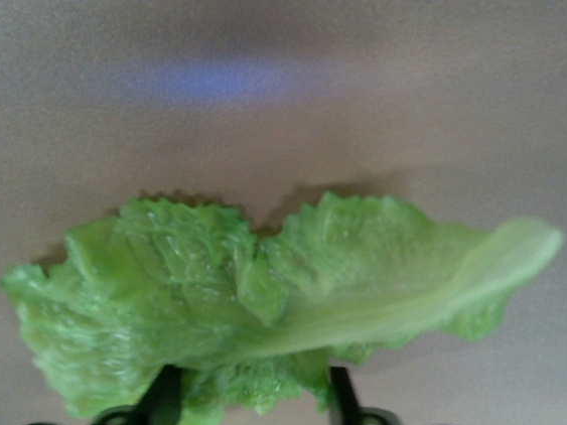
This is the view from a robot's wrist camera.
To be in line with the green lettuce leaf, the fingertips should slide 2.5cm to the left.
